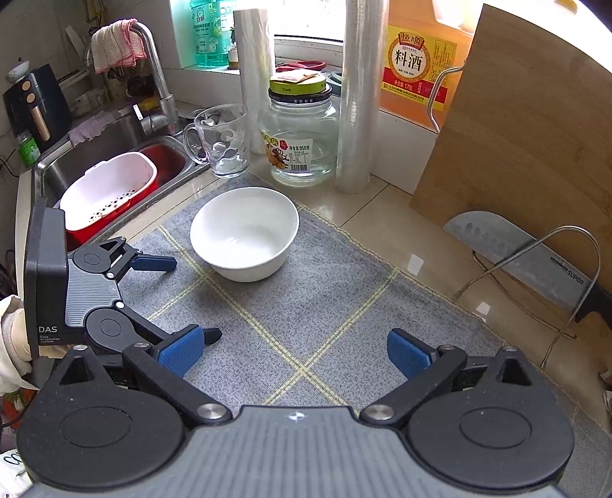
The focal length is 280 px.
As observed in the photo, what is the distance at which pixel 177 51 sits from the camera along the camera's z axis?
534 mm

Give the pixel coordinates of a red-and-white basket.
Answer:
[111,192]

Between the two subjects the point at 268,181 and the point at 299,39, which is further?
the point at 299,39

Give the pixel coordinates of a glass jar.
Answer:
(298, 138)

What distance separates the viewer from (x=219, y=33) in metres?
0.461

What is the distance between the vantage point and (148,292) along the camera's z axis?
29.0 centimetres

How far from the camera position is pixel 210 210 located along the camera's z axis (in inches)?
11.68

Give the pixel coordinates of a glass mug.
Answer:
(224, 142)

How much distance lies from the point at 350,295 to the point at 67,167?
35.74 inches

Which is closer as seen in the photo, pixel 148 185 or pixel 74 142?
pixel 148 185

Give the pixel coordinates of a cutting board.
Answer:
(536, 134)

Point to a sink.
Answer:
[115,153]

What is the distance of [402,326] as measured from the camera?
0.261 meters

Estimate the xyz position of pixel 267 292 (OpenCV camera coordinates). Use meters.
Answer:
(-0.029, 0.030, 0.284)

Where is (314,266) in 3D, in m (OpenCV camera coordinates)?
(0.020, 0.004, 0.302)

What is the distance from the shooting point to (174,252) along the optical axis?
1.058 ft

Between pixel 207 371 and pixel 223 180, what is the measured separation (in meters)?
0.282

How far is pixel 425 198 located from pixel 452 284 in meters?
0.102

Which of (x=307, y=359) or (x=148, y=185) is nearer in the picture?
(x=307, y=359)

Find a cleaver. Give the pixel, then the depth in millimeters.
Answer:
(536, 257), 195 millimeters

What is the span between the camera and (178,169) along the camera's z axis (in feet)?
1.499

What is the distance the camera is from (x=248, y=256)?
312 millimetres

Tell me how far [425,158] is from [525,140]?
0.158 m
